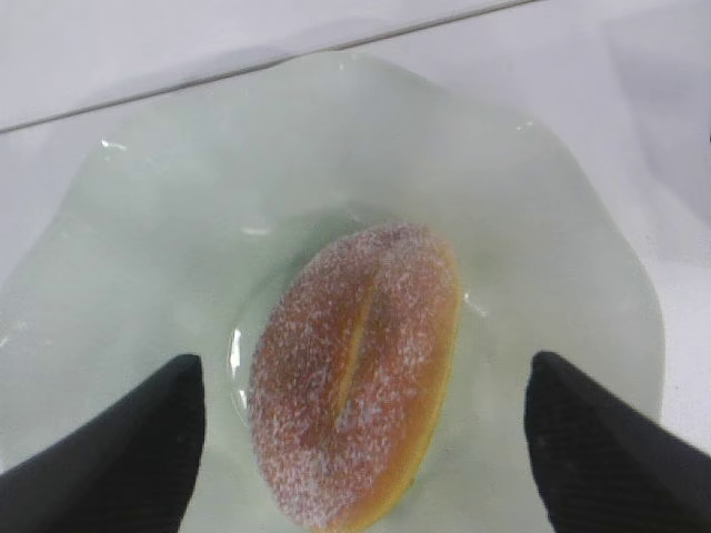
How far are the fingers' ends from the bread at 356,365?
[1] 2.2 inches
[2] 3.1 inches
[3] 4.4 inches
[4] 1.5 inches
[4]
